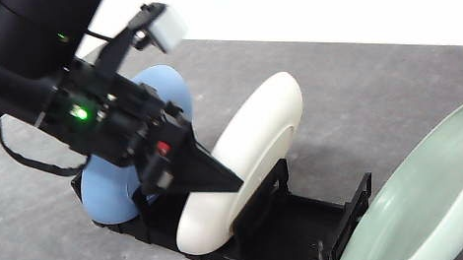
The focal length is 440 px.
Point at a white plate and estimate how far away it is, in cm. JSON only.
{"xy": [257, 137], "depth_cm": 36.8}
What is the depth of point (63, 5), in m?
0.284
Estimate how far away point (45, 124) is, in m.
0.339
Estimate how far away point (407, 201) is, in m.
0.413
